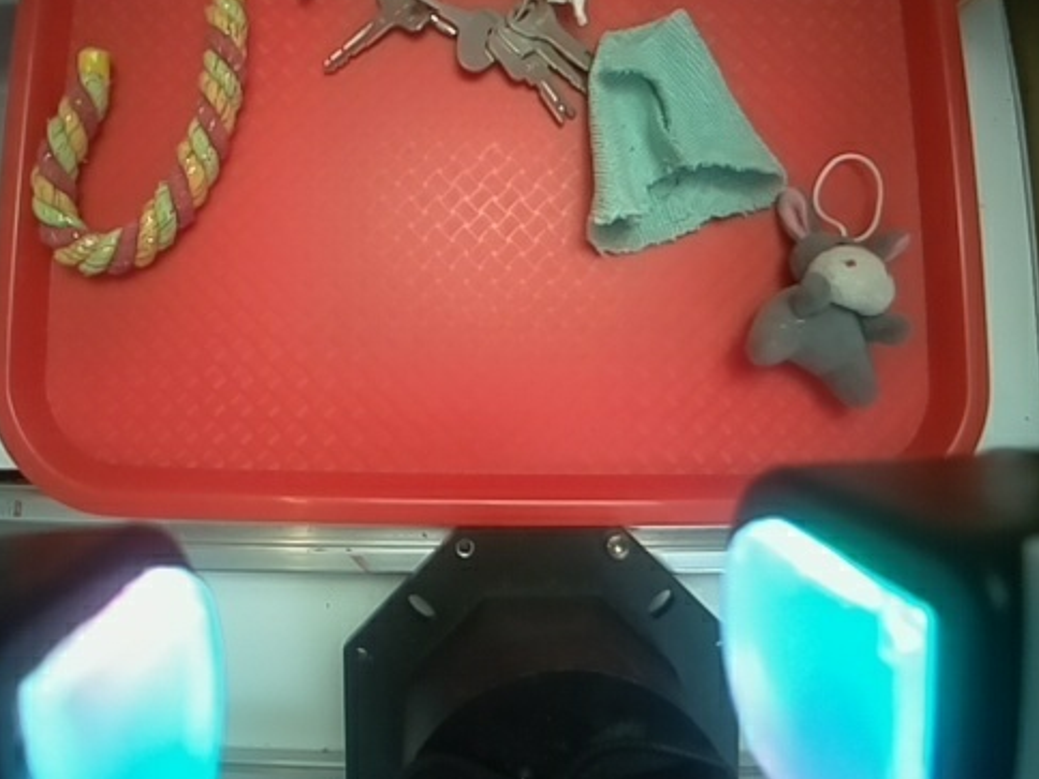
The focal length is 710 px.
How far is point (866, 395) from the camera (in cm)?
28.3
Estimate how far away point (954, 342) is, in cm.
29.0
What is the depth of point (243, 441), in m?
0.285
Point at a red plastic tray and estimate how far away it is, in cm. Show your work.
Pixel: (471, 421)
Edge pixels: (5, 172), (971, 172)
Apparent size = 971 − 5 = 966 px
Real size ≈ 40.2 cm
Distance = focal length × real size / apparent size = 710 × 40.2 / 966 = 29.5 cm
